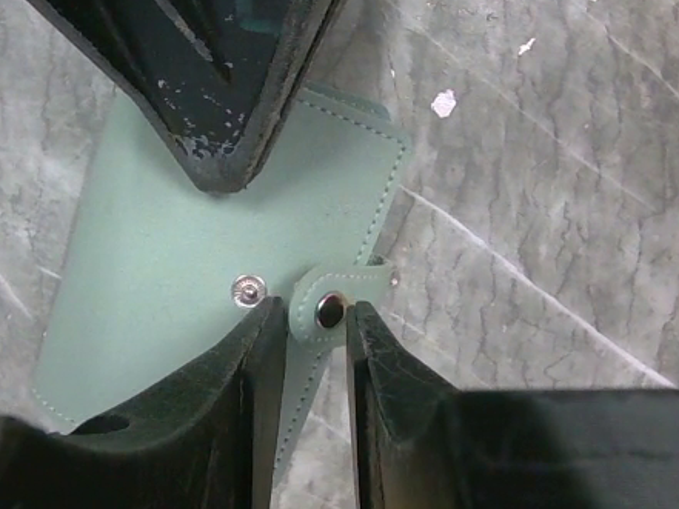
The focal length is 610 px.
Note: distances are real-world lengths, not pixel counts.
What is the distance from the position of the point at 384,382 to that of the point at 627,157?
0.14 meters

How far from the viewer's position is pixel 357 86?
0.17 metres

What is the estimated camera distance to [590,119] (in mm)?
184

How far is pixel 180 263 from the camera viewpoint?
151 millimetres

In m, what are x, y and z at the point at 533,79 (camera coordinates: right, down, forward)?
(0.058, -0.053, 0.180)

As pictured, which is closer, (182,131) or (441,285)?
(182,131)

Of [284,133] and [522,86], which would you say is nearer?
[284,133]

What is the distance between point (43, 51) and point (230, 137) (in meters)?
0.08

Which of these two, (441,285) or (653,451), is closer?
(653,451)

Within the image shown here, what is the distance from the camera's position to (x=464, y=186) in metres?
0.18

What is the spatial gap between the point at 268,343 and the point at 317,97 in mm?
60

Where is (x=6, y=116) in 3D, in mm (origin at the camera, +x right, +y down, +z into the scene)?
(-92, -38, 164)

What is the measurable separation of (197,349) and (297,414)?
1.40 inches

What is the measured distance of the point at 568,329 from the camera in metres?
0.20

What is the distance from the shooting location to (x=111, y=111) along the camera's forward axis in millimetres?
151

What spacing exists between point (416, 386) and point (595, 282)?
127 millimetres

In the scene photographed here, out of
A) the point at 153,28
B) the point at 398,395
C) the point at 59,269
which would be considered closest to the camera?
the point at 398,395

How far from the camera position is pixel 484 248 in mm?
188

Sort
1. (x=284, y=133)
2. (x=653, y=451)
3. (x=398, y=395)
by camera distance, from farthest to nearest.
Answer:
(x=284, y=133) → (x=398, y=395) → (x=653, y=451)

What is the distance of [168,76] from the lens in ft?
0.38

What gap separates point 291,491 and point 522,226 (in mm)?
112

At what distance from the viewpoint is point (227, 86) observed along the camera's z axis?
0.11 metres

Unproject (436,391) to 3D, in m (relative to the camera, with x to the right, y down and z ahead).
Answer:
(0.014, 0.020, 0.089)
